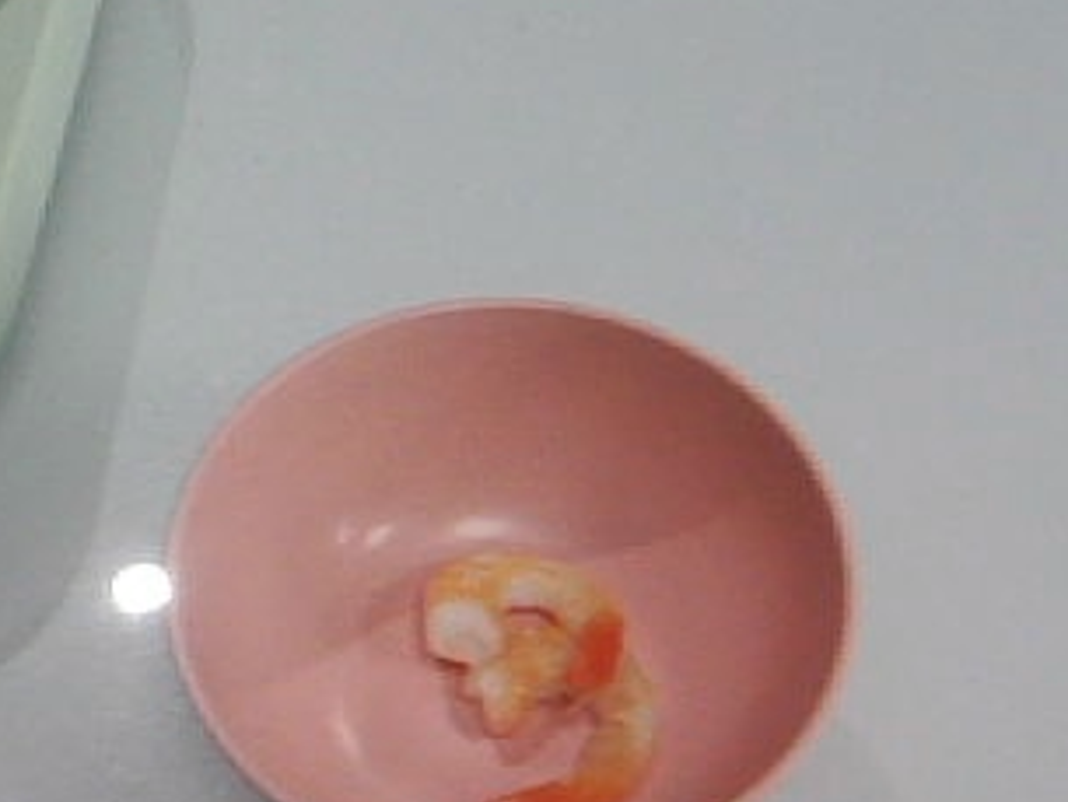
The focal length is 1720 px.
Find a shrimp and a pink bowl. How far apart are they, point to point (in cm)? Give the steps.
Shrimp: pixel (618, 747), depth ≈ 35.7 cm
Pink bowl: pixel (439, 432), depth ≈ 38.1 cm
Offset across the image ≈ 7.6 cm
Depth offset = 38.1 - 35.7 = 2.4 cm
Distance = √(offset across the image² + depth offset²) = √(7.6² + 2.4²) = 8.0 cm
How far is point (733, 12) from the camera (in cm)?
51.6
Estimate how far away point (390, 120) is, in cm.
48.9
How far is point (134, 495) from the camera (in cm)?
41.7
